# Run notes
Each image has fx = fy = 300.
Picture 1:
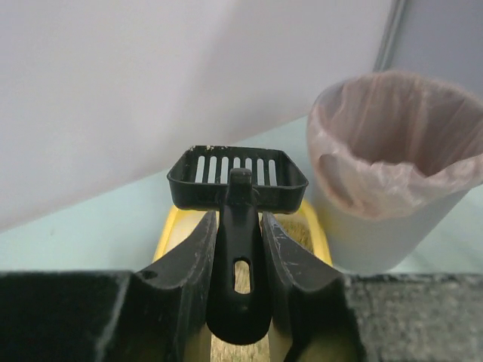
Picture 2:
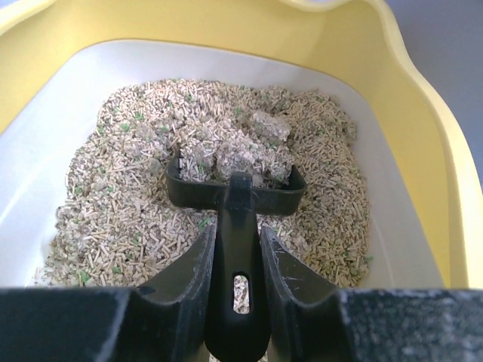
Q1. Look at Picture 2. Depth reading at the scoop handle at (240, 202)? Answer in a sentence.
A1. The scoop handle at (240, 202) has a depth from the camera of 15.7 cm.

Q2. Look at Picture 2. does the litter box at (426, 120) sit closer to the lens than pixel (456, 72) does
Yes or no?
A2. Yes

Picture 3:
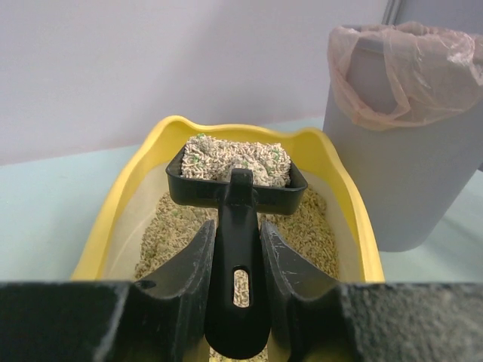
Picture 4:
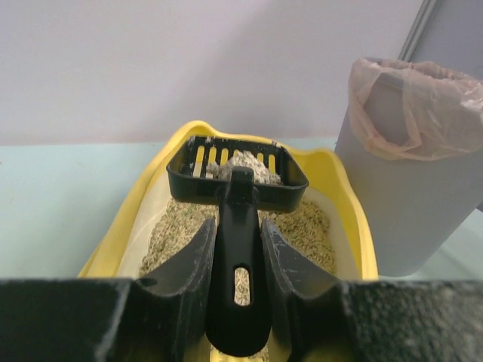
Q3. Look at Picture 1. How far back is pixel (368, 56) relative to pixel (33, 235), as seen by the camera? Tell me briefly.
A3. Relative to pixel (33, 235), pixel (368, 56) is further back by 22.4 cm.

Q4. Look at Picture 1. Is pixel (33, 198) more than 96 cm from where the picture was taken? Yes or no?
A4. No

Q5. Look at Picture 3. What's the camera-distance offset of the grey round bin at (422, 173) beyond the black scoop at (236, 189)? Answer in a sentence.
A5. The depth of the grey round bin at (422, 173) minus the depth of the black scoop at (236, 189) comes out to 18.0 cm.

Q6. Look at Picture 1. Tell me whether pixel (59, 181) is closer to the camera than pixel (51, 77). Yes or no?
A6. No

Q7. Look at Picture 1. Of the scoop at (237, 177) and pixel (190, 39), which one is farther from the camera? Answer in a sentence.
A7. From the camera's viewpoint, the farther of pixel (190, 39) and the scoop at (237, 177) is pixel (190, 39).

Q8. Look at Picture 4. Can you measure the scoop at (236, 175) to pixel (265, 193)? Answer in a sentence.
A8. Taking depth into account, the scoop at (236, 175) and pixel (265, 193) are 3.8 cm apart.

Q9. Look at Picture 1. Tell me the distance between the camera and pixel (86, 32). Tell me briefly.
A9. The camera sees pixel (86, 32) at a depth of 49.5 cm.

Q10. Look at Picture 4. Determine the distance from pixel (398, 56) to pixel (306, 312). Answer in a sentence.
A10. Taking depth into account, pixel (398, 56) and pixel (306, 312) are 100.8 cm apart.

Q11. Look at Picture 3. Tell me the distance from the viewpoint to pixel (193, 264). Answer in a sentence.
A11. From where the picture was taken, pixel (193, 264) is about 9.3 cm away.

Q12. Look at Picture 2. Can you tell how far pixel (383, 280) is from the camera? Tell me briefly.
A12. Pixel (383, 280) lies at roughly 21.0 cm from the camera.

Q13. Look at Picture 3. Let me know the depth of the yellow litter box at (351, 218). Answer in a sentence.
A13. The yellow litter box at (351, 218) lies at roughly 28.9 cm from the camera.

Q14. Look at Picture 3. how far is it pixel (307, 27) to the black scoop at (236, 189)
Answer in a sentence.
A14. In the real scene, pixel (307, 27) and the black scoop at (236, 189) are separated by 69.1 cm, point to point.

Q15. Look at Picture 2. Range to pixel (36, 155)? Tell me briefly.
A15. The picture puts pixel (36, 155) at a depth of 21.0 cm.

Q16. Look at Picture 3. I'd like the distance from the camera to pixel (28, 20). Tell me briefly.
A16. Pixel (28, 20) lies at roughly 45.5 cm from the camera.

